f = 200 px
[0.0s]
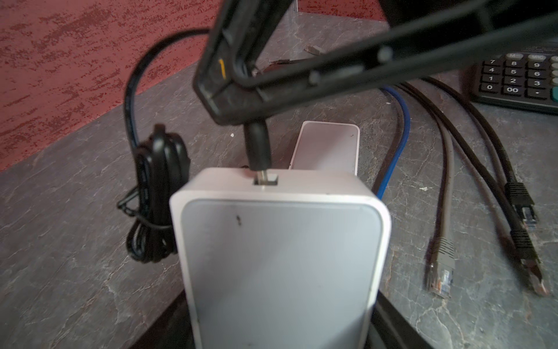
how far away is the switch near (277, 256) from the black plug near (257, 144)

1.3 inches

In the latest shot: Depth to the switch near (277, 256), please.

2.5 inches

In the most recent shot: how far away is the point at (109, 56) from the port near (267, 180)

19.8 inches

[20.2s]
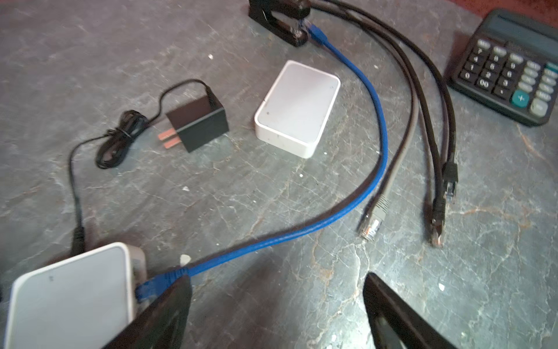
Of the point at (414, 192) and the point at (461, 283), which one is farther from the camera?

the point at (414, 192)

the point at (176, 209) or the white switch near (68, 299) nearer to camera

the white switch near (68, 299)

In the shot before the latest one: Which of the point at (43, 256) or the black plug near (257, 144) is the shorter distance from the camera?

the black plug near (257, 144)

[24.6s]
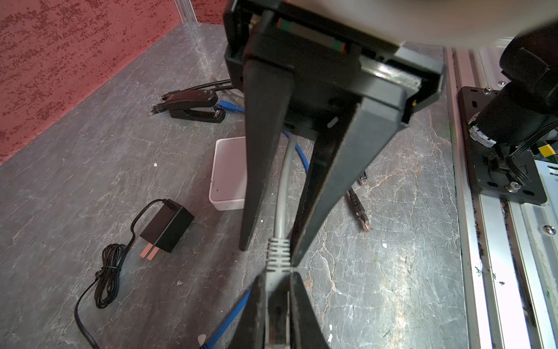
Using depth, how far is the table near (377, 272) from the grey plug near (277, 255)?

6.7 inches

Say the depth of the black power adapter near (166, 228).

8.8 inches

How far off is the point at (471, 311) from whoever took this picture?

7.5 inches

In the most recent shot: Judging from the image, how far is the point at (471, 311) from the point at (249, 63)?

11.1 inches

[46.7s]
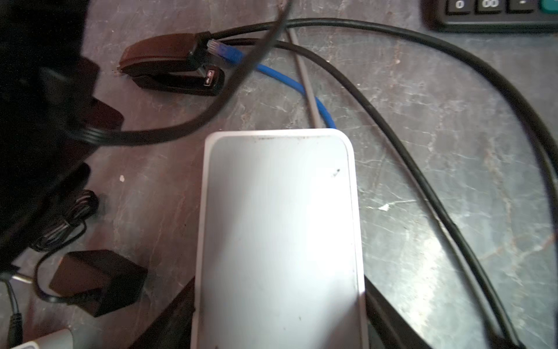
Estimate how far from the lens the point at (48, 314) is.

6.9 inches

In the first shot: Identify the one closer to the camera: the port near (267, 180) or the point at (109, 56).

the port near (267, 180)

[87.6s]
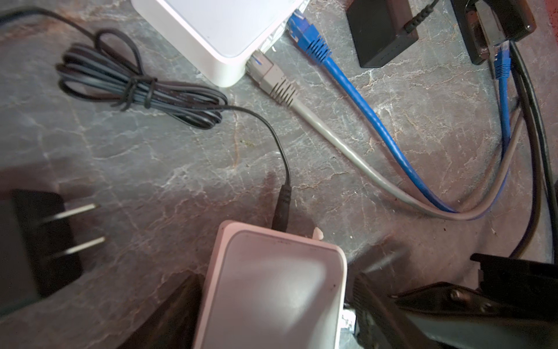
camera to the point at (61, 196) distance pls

3.3 inches

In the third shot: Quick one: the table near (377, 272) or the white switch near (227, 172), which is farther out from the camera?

the white switch

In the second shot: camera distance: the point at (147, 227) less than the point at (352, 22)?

yes

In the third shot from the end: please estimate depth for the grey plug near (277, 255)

3.8 inches

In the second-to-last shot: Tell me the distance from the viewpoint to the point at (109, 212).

7.6 inches

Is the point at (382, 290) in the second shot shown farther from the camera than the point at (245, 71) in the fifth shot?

no

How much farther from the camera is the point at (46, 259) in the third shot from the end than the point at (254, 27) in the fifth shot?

5.7 inches

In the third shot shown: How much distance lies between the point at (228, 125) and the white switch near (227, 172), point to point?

4.5 inches

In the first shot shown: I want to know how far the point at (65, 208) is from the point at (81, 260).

3.8 inches

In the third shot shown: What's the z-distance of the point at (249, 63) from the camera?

3.1 inches

